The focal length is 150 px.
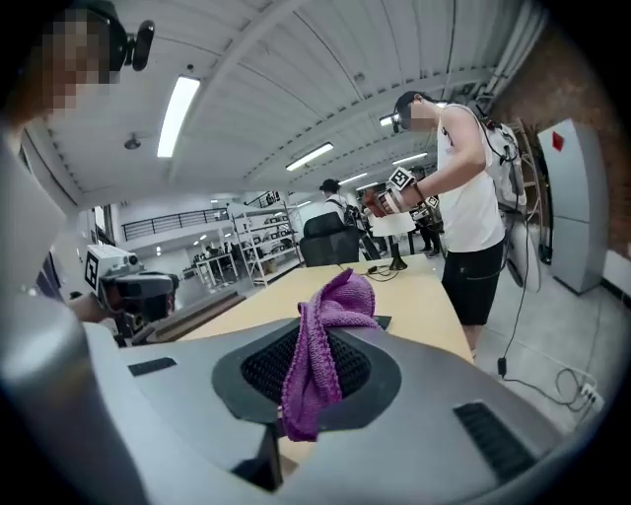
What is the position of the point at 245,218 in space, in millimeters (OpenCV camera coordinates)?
(-1607, -725, 3335)

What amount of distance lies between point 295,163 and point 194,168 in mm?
2039

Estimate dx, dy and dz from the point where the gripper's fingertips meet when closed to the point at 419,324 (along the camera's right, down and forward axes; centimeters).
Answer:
(30.3, 15.5, 22.9)

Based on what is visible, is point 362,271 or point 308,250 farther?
point 308,250

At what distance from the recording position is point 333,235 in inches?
46.80

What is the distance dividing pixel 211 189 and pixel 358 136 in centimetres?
364.7

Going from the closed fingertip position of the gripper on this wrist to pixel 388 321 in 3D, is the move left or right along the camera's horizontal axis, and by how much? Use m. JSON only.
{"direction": "right", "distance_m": 0.226}

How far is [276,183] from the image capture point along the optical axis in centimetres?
414.6

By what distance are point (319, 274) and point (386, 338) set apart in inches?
36.98

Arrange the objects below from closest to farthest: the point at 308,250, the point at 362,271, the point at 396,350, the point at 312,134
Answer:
the point at 396,350 → the point at 362,271 → the point at 308,250 → the point at 312,134

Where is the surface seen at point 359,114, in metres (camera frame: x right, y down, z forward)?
(0.772, -2.212, 1.908)

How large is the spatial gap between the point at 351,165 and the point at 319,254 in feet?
14.501

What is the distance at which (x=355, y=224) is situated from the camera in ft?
3.823

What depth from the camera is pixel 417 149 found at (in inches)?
150.06

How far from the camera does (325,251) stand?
1.222 metres

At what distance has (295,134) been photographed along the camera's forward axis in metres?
2.438

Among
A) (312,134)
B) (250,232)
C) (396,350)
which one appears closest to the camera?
(396,350)

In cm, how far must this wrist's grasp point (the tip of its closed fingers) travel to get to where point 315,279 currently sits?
83.5

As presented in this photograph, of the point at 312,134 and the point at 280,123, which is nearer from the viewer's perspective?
the point at 280,123

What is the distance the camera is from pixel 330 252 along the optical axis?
1204 mm

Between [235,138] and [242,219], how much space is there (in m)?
1.955

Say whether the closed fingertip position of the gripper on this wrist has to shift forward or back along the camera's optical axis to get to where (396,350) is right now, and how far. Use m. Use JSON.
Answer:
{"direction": "back", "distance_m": 0.051}

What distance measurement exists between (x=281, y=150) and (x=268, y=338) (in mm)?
3552

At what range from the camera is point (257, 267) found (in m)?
3.700

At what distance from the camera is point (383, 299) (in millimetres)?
514

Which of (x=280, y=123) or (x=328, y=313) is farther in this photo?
(x=280, y=123)

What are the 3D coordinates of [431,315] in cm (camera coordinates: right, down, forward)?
(34.5, 19.3, 34.5)
